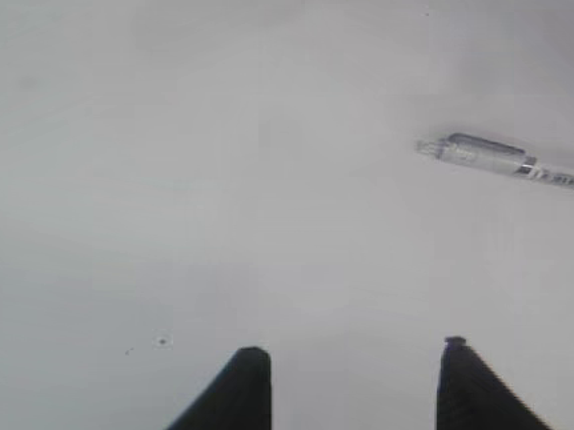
If I wanted my jaws lined up with the grey pen at (460,149), how far would I slide sideways? Round it.
Close to 5 centimetres right.

depth of the grey pen at (460,149)
Round it.
33 centimetres, roughly.

